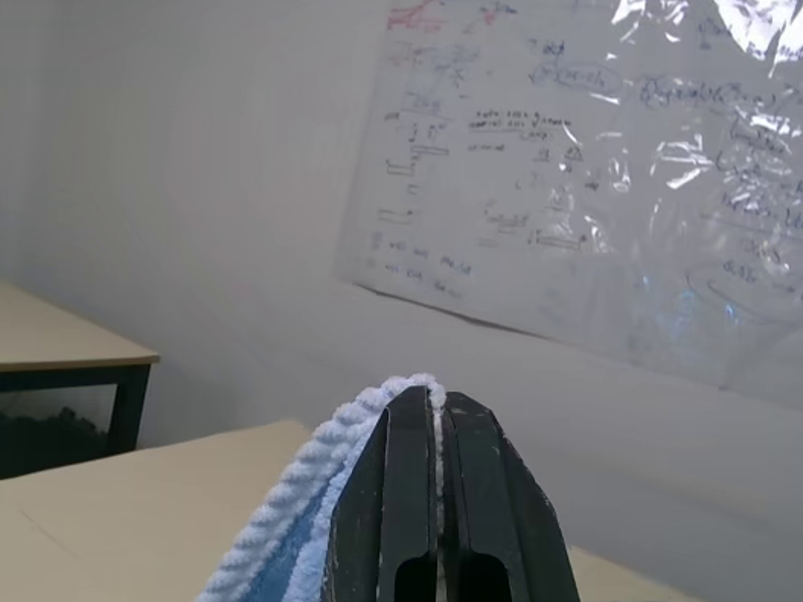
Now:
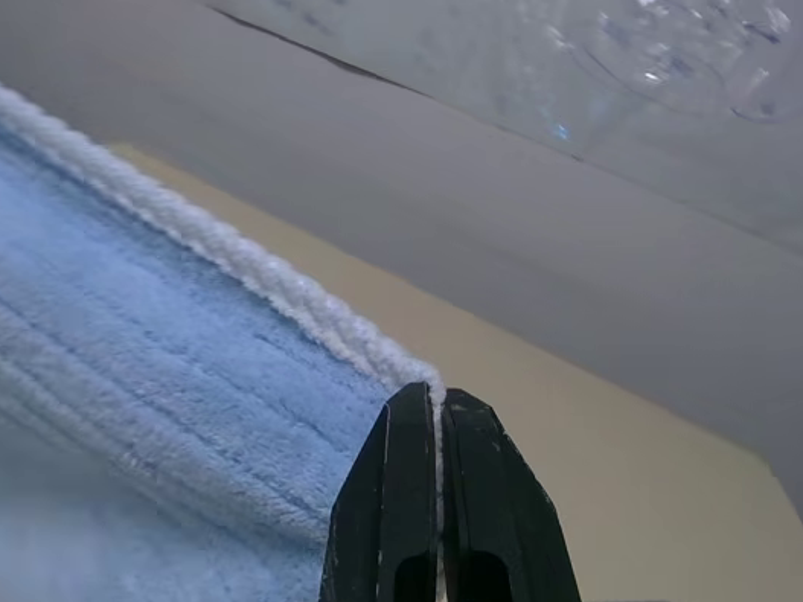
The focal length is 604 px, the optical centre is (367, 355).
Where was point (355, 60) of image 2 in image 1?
[483, 316]
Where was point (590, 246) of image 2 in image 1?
[757, 474]
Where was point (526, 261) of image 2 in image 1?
[687, 493]
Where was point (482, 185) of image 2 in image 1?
[625, 419]
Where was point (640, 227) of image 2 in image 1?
out of view
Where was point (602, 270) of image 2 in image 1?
[778, 500]
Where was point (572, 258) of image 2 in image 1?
[739, 488]
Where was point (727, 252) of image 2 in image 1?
out of view
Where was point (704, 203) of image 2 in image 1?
out of view
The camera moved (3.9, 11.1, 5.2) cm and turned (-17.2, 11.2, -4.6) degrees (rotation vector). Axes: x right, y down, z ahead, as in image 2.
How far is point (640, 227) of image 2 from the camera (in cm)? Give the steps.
Same point in image 1: out of view, so can't triangulate
Estimated depth ~ 97.5 cm
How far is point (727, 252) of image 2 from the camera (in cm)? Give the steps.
Same point in image 1: out of view, so can't triangulate
Estimated depth ~ 94.5 cm
